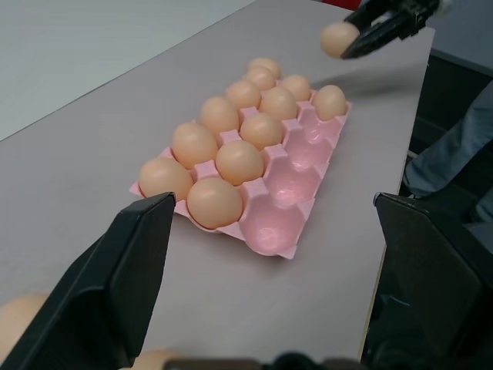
The physical width of the egg at pixel (214, 203) comes out to 4.0 cm.
Seen from the camera, the egg at pixel (214, 203) lies at a depth of 21.2 cm.
